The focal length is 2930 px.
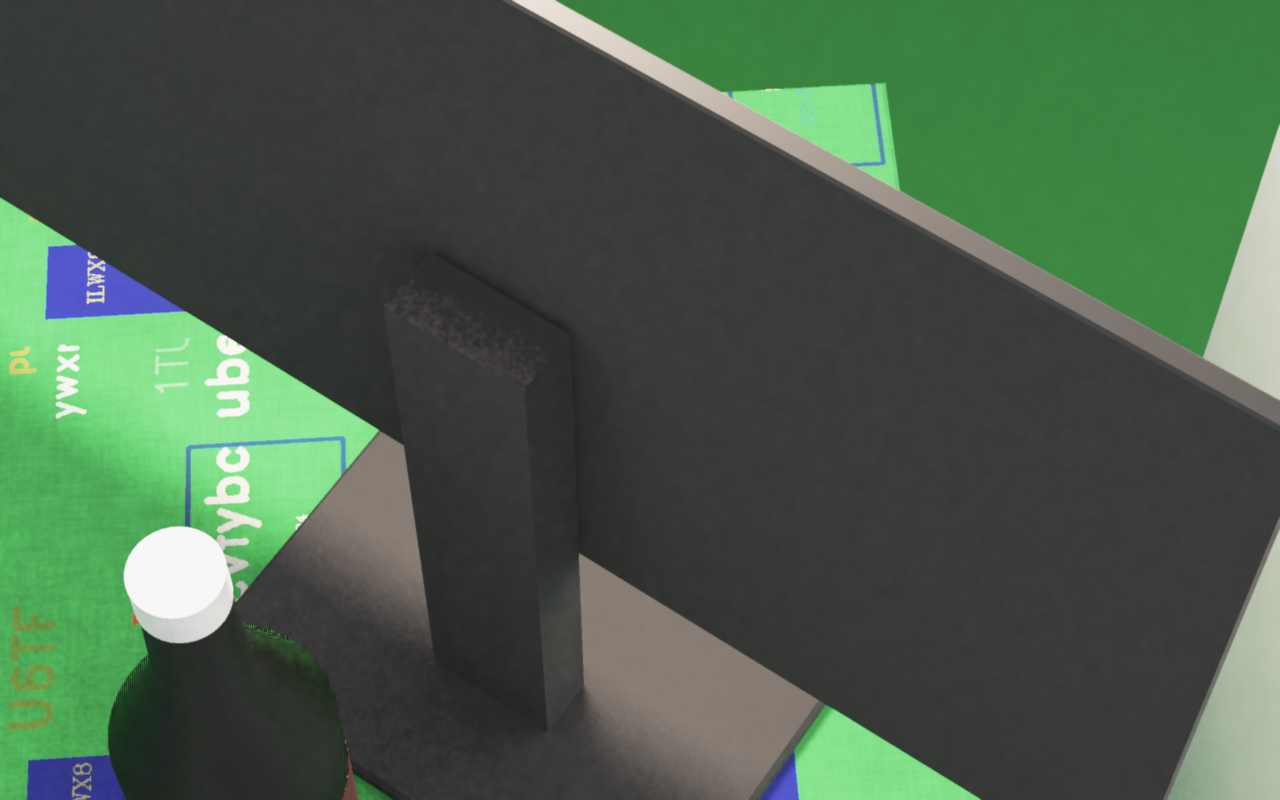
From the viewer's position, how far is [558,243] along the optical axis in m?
0.889

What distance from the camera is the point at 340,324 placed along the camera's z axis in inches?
40.82

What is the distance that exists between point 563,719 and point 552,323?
26.8 centimetres

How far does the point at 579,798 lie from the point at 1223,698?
555 mm

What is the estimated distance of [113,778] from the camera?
1.154m

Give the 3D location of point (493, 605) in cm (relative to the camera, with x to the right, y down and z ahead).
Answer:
(-5.4, 7.6, 108.0)

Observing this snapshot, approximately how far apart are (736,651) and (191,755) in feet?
1.003

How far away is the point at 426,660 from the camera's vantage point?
1168 millimetres

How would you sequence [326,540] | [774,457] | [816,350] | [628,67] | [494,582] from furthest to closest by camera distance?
[326,540] > [494,582] > [774,457] > [816,350] > [628,67]

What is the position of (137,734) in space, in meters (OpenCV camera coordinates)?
(-0.160, 0.107, 0.934)

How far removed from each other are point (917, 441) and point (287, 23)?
228 millimetres

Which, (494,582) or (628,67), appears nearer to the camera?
(628,67)

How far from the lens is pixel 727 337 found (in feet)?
2.854

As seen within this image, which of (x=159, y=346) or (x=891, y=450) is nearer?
(x=891, y=450)

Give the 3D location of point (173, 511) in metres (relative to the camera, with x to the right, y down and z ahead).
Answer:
(-0.193, 0.046, 1.212)

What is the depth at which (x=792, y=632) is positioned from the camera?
1006mm

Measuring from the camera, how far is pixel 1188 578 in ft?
2.675

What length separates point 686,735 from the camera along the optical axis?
1.152 metres

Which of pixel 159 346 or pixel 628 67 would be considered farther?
pixel 159 346

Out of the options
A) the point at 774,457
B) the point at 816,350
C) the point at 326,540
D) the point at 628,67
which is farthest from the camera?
the point at 326,540

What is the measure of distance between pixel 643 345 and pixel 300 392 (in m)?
0.364

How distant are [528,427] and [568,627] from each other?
0.178 meters

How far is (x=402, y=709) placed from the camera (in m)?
1.157
